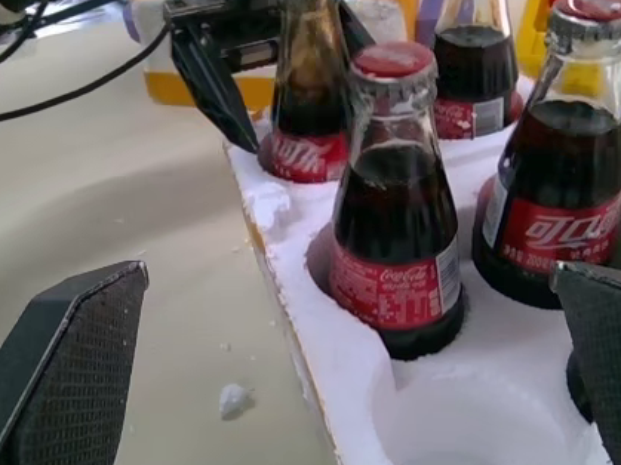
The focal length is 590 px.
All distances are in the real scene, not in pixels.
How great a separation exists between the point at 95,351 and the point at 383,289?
16.1 cm

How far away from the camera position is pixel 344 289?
0.777 ft

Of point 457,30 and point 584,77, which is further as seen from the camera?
point 457,30

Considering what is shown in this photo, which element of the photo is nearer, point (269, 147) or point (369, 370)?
point (369, 370)

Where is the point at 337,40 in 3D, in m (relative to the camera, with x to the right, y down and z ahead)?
(0.012, -0.090, 0.278)

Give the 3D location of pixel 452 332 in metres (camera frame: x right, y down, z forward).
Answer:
(0.059, 0.042, 0.249)

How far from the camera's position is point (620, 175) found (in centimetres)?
23.8

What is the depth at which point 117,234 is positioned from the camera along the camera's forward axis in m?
0.424

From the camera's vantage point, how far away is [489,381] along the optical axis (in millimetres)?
240

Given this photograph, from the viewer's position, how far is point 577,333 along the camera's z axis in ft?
0.323

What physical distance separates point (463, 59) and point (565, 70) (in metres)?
0.095

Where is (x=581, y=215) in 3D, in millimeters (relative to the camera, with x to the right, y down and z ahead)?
(106, -7, 237)

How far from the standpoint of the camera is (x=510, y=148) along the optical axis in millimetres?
247

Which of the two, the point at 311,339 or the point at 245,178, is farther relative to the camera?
the point at 245,178

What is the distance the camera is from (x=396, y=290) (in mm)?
226

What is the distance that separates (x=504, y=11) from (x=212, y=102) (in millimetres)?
154

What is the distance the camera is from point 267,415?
1.008 feet

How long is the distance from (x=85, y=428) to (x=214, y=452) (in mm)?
240

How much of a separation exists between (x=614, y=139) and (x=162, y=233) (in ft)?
0.971

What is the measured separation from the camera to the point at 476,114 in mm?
315

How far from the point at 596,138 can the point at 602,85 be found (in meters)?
0.020
